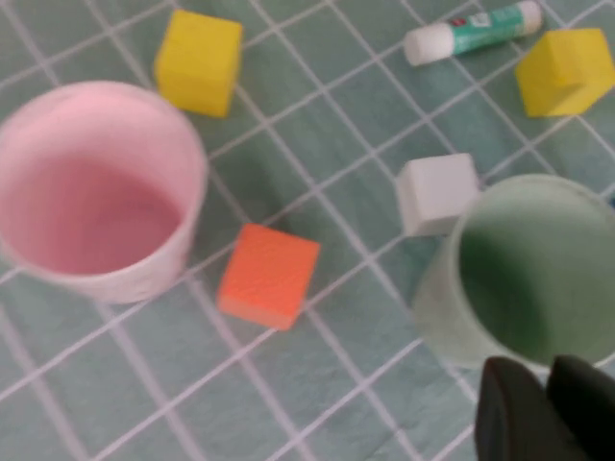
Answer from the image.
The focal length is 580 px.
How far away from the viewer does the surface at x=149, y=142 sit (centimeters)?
25 centimeters
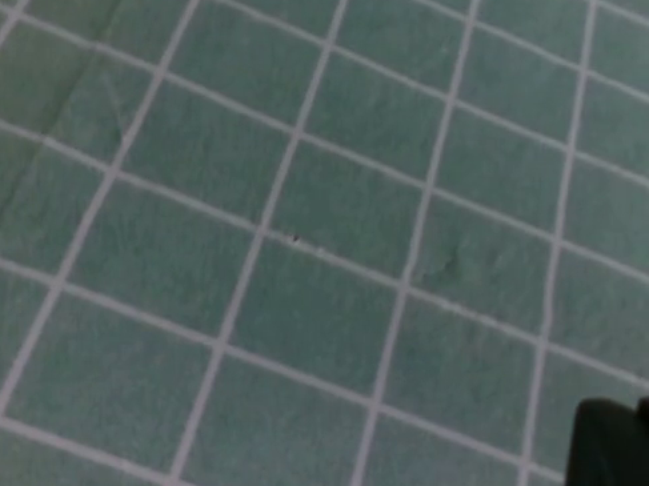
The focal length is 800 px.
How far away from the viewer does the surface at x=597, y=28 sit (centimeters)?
34 centimeters
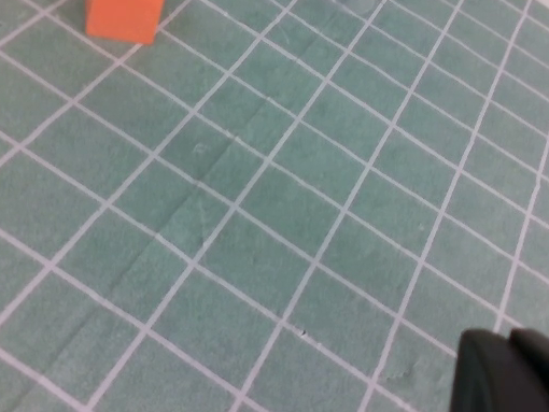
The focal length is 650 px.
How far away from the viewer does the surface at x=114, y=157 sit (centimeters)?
31 centimeters
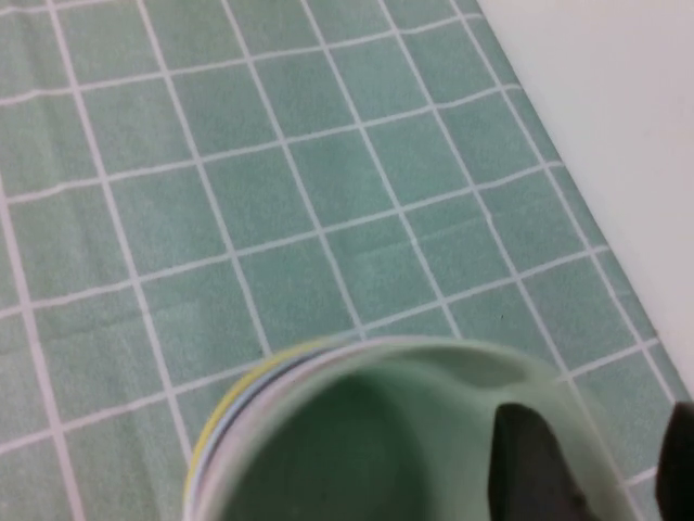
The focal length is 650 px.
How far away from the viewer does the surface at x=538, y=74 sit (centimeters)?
34 centimeters
